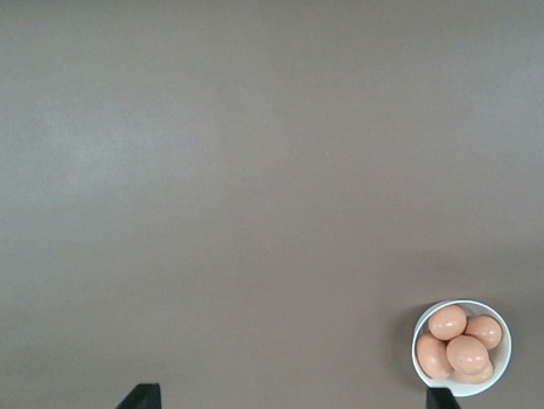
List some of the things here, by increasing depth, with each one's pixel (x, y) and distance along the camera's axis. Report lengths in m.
- brown egg: [468, 355], 0.510 m
- brown egg: [447, 323], 0.527 m
- brown egg: [486, 330], 0.531 m
- brown egg: [486, 374], 0.531 m
- brown egg: [431, 353], 0.535 m
- white bowl: [500, 356], 0.540 m

